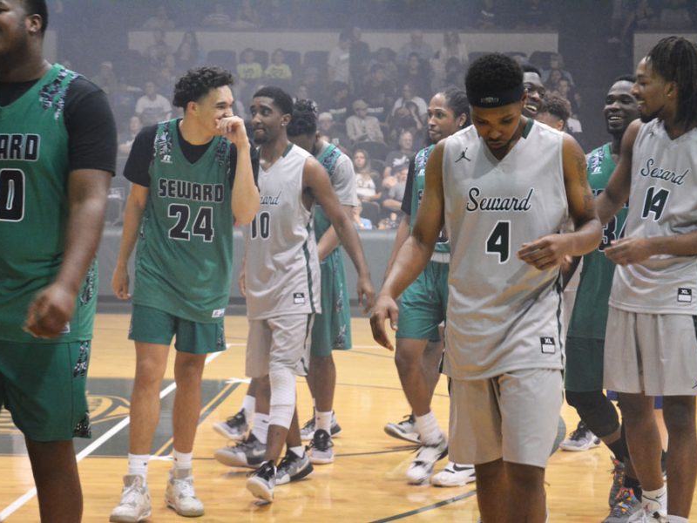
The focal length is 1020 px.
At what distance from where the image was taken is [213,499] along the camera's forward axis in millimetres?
5352

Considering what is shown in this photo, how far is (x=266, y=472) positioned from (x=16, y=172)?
8.19 ft

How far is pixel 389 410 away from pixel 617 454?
2.60 meters

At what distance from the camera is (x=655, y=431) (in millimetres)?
4555

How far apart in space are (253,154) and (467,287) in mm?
1882

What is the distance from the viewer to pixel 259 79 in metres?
17.7

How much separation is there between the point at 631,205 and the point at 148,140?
2357 mm

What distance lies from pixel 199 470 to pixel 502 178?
3169 millimetres

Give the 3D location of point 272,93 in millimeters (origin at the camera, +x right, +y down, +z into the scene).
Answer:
(-429, -944, 5736)

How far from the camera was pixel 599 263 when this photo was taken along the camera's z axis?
5.13 m

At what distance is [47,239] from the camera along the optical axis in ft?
10.4

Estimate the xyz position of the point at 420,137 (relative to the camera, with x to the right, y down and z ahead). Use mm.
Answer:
(1154, -1995, 16413)

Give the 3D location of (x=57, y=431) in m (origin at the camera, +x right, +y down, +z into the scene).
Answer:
(-0.91, 0.53, 3.19)

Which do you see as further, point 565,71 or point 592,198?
point 565,71

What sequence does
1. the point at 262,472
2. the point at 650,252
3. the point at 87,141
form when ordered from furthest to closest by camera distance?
the point at 262,472 > the point at 650,252 > the point at 87,141

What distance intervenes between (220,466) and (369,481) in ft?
3.04

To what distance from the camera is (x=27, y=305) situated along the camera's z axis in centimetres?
313

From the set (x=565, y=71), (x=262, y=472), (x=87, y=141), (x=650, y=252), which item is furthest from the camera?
(x=565, y=71)

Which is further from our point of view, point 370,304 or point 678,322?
point 370,304

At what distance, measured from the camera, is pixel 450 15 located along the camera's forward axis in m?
18.5

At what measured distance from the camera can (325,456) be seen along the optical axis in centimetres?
619

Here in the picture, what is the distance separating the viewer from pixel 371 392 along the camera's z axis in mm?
8379

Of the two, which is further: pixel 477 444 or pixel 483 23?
pixel 483 23
